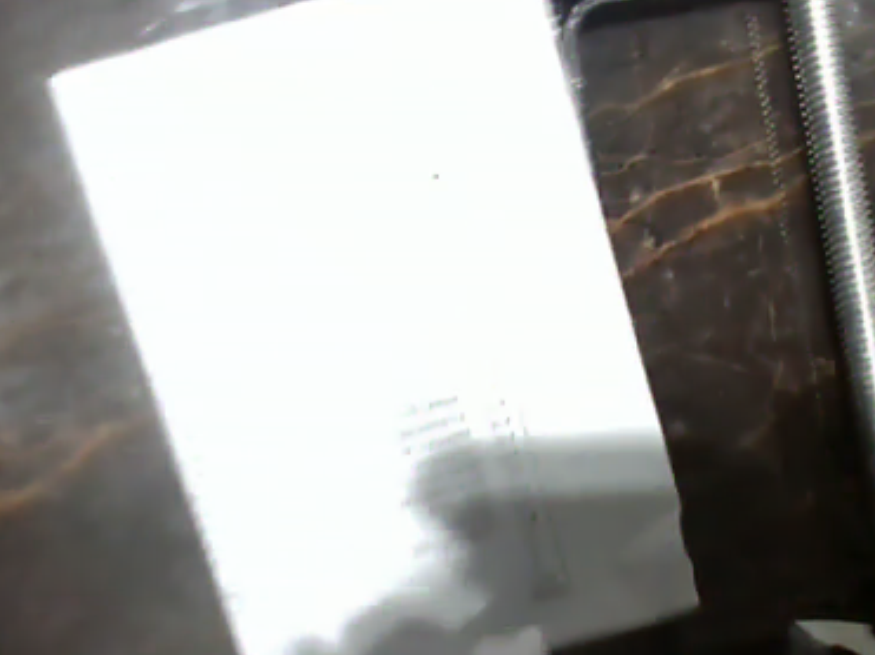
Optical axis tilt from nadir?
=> 5°
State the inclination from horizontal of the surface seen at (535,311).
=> 4°
